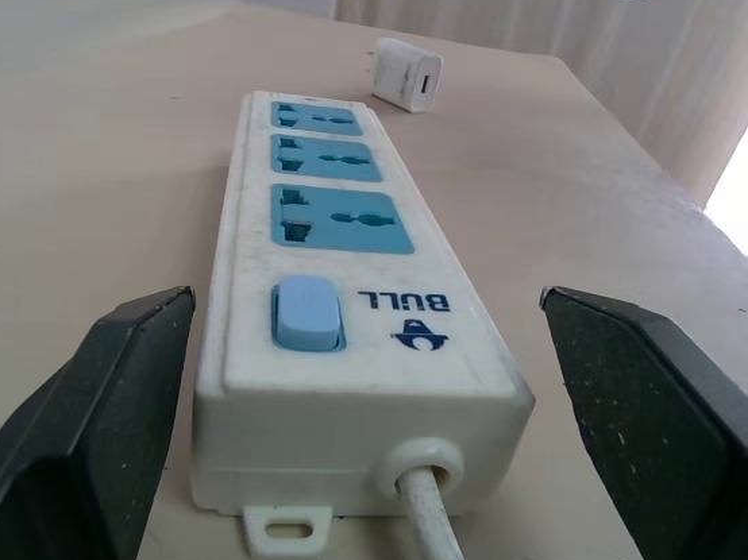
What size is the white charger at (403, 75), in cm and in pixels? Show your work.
Actual span ≈ 4.3 cm
Opposite edges: (373, 68), (438, 83)
Span in the image = √((438 - 373)² + (83 - 68)²) = 67 px
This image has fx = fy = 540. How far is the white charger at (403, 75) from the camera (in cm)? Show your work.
Distance = focal length · actual span / span in the image = 540 · 4.3 / 67 = 34.7 cm
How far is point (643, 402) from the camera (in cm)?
7.2
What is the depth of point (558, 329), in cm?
10.1
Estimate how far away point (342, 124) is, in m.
0.197
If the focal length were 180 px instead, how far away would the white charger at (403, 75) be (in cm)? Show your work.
Distance = focal length · actual span / span in the image = 180 · 4.3 / 67 = 11.6 cm
